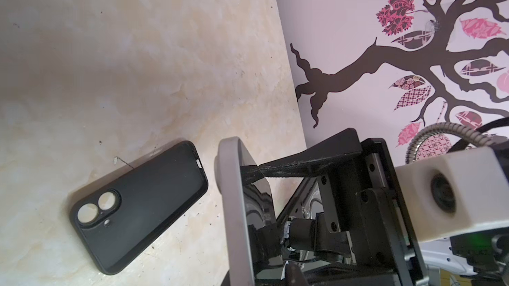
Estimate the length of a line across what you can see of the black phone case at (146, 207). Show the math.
True size ~ 7.4 cm
Edges: (126, 173), (161, 233)
Apparent size = sqrt((161 - 126)**2 + (233 - 173)**2) = 69 px
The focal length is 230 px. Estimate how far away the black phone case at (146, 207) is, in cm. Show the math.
Distance = focal length * true size / apparent size = 230 * 7.4 / 69 = 24.7 cm
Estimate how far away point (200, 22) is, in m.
0.35
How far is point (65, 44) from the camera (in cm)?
20.1
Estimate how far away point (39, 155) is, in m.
0.18
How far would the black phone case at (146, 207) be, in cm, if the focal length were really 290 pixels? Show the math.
Distance = focal length * true size / apparent size = 290 * 7.4 / 69 = 31.1 cm
